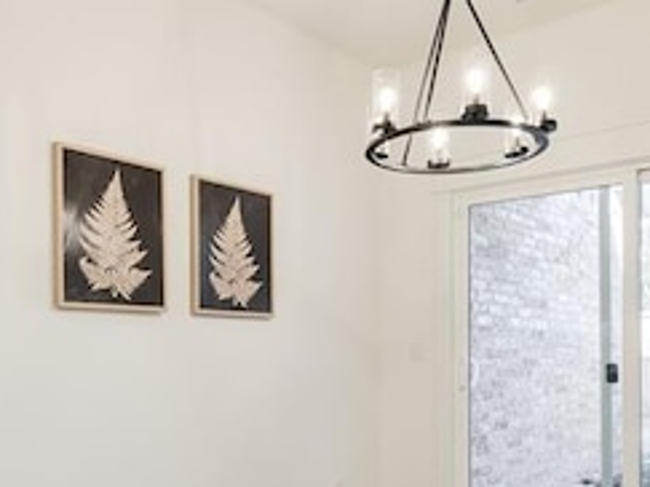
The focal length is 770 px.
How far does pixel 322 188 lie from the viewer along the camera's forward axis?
4.37 metres

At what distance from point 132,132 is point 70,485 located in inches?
58.5

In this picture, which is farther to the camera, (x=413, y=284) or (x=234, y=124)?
(x=413, y=284)

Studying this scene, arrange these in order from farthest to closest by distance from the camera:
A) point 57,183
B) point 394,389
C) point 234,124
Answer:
1. point 394,389
2. point 234,124
3. point 57,183

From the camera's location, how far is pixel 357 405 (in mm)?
4414

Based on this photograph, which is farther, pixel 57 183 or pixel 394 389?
pixel 394 389

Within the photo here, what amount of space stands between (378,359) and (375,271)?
53 cm

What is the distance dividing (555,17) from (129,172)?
2.36 meters

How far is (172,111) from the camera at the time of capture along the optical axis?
11.6 feet

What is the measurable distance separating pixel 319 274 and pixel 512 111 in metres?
1.30

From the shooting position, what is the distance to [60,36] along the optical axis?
311 cm

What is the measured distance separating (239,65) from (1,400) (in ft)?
6.63

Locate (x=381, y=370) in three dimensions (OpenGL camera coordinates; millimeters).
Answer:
(330, -784, -4619)

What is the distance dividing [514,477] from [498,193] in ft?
5.25

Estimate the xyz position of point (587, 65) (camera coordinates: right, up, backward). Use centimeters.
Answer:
(130, 86, -413)

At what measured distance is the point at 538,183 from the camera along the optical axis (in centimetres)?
421

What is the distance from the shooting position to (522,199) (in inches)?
171

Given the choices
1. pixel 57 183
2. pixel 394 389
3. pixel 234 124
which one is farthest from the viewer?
pixel 394 389

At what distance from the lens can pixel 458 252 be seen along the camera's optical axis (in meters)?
4.48

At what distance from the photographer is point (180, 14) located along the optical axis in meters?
3.64

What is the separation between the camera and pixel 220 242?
3.66 m

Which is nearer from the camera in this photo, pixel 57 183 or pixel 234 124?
pixel 57 183

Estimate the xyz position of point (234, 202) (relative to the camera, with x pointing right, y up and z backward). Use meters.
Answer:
(-0.45, 0.18, -3.77)
